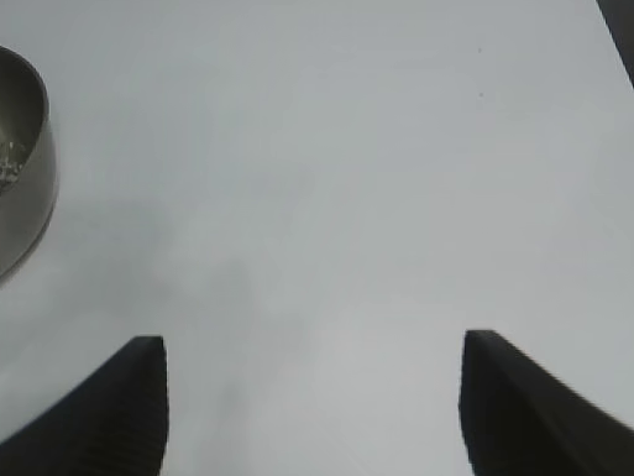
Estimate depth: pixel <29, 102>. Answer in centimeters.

about 39.5 cm

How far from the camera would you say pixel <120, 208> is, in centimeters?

about 42.1 cm

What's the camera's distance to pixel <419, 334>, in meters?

about 0.355 m

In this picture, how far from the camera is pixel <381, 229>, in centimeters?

about 40.4 cm

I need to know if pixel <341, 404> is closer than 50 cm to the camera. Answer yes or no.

yes

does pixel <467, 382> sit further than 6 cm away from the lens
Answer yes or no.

yes

